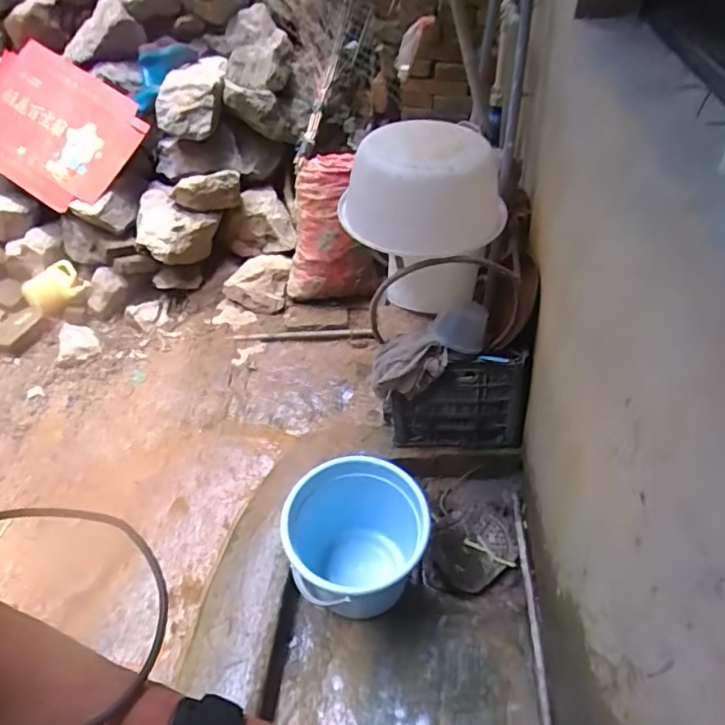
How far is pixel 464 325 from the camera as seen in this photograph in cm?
131.7

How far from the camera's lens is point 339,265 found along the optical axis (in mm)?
2148

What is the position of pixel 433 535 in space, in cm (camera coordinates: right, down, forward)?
(18.9, 46.3, 151.2)

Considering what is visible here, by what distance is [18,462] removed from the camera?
1.67 meters

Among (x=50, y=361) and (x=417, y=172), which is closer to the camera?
(x=417, y=172)

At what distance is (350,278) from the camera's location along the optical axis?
7.161ft

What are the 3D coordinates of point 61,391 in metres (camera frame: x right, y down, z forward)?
(-1.034, 0.100, 1.943)

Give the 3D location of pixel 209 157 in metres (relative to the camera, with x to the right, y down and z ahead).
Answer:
(-0.648, -0.867, 2.400)

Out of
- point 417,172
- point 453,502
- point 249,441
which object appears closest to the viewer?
point 417,172

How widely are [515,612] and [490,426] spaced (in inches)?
17.92

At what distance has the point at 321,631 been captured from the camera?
1326 mm

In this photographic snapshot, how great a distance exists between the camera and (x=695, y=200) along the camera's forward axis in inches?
28.12

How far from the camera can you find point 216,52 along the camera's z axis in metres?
2.34

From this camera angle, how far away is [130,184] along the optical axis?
7.191 feet

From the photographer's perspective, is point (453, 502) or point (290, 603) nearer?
point (290, 603)

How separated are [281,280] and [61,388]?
2.839ft

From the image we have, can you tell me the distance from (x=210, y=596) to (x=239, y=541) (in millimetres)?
178

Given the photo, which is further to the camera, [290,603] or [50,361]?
[50,361]

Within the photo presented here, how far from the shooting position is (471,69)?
65.07 inches

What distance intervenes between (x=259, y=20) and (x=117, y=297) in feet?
3.92

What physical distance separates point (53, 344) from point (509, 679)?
186.6 cm

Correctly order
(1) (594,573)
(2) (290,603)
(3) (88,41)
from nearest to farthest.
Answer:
(1) (594,573)
(2) (290,603)
(3) (88,41)

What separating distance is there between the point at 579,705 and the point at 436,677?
11.20 inches
